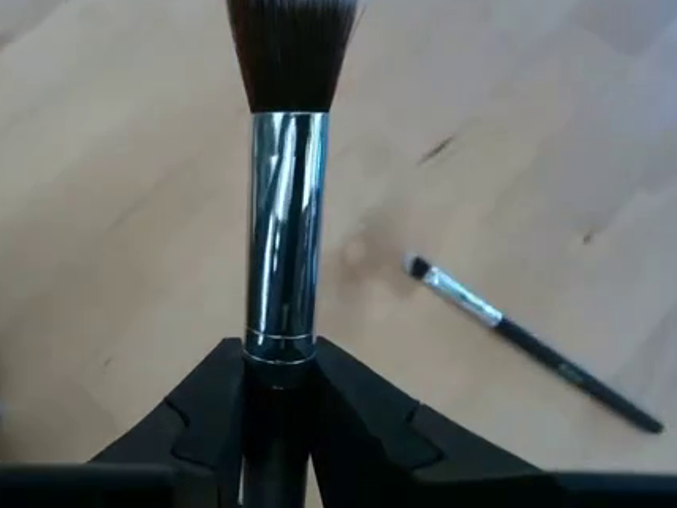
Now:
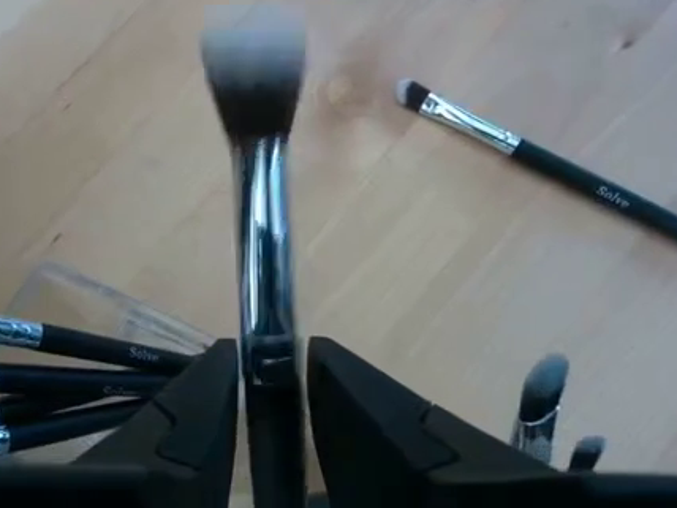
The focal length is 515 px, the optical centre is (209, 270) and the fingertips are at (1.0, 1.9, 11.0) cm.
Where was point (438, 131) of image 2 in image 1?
[436, 299]
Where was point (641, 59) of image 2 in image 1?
[599, 253]
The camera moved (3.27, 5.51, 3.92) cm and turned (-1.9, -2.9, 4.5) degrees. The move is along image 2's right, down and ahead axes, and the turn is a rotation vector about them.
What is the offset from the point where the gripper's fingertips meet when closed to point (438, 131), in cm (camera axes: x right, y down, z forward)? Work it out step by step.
Same point in image 1: (436, 299)
Lens distortion: small
Corrected for the turn = (436, 299) rotated by (1.9, 2.9, -4.5) degrees = (469, 263)
Parallax in y = 263 - 131 = 132 px
Pixels from centre = 263 - 270 = -7 px
Depth = (focal length * move down - pixels from centre * move ahead) / parallax = (515 * 5.51 - (-7) * 3.92) / 132 = (2837.65 - (-27.44)) / 132 = 2865.09 / 132 = 21.7 cm
Right of the camera = (x - centre x) * depth / focal length = (438 - 209) * 21.7 / 515 = 9.6 cm
Down from the camera = (y - centre y) * depth / focal length = (131 - 270) * 21.7 / 515 = -5.9 cm
From the fingertips = (right, down, depth) - fingertips = (9.6, -5.9, 21.7) - (1.0, 1.9, 11.0) = (8.6, -7.8, 10.7) cm
Would closing now pinch that exact spot? no
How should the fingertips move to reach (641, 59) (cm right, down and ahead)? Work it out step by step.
Same point in image 1: (599, 253)
Lens distortion: small
Corrected for the turn = (599, 253) rotated by (1.9, 2.9, -4.5) degrees = (639, 202)
Parallax in y = 202 - 59 = 143 px
Pixels from centre = 202 - 270 = -68 px
Depth = (focal length * move down - pixels from centre * move ahead) / parallax = (515 * 5.51 - (-68) * 3.92) / 143 = (2837.65 - (-266.56)) / 143 = 3104.21 / 143 = 21.7 cm
Right of the camera: about 18.5 cm
Down from the camera: about -9.0 cm
From the fingertips = (right, down, depth) - fingertips = (18.5, -9.0, 21.7) - (1.0, 1.9, 11.0) = (17.5, -10.9, 10.7) cm
Would closing now pinch that exact spot? no
